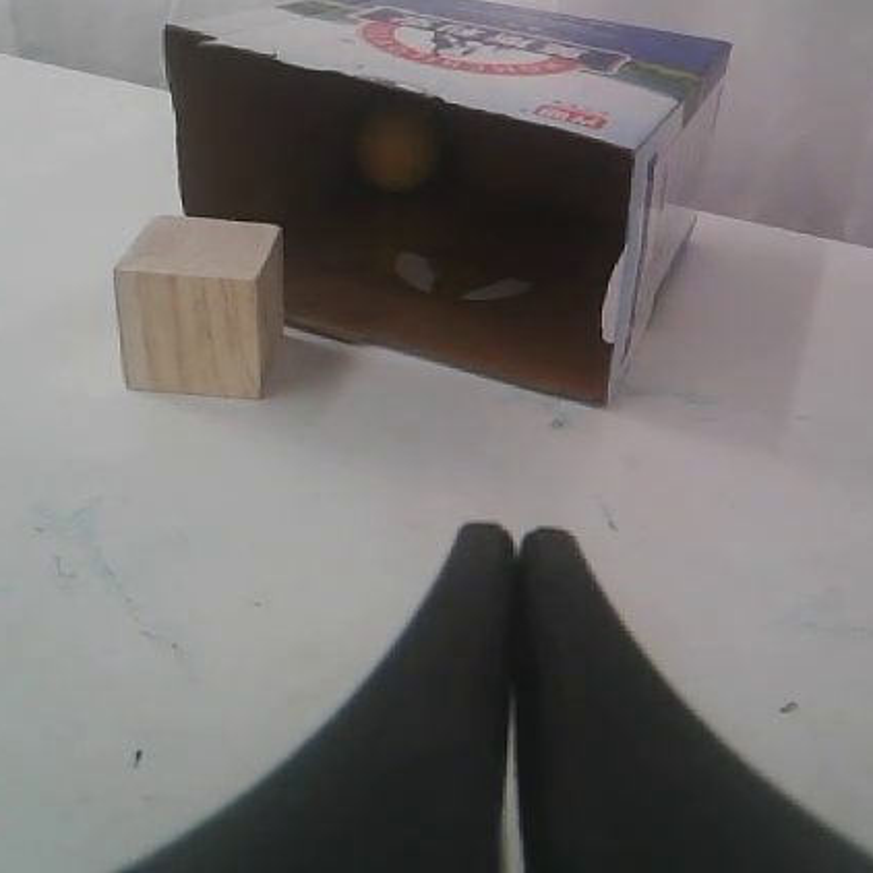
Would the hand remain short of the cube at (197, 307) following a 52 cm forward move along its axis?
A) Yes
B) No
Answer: B
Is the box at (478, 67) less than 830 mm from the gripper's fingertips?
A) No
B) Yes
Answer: B
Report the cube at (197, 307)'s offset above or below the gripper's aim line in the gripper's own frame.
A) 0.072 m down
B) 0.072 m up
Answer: A
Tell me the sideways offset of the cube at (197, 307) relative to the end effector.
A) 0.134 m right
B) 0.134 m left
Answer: B
